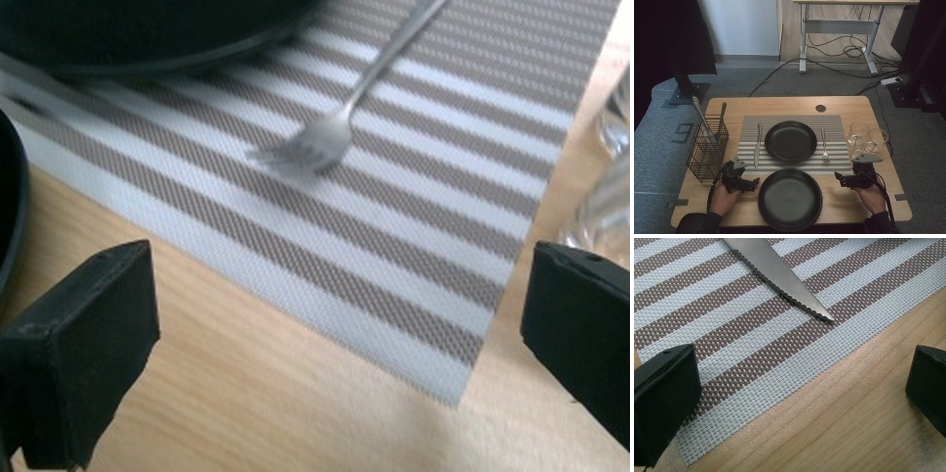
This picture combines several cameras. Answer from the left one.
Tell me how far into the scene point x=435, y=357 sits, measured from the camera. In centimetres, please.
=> About 14.7 cm.
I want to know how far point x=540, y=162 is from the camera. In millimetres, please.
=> It's roughly 191 mm from the lens.
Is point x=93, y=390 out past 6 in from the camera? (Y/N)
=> N
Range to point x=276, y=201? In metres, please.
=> Around 0.180 m.
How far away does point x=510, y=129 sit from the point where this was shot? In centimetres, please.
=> Approximately 20.1 cm.
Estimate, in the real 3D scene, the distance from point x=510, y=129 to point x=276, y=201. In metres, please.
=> About 0.115 m, straight-line.
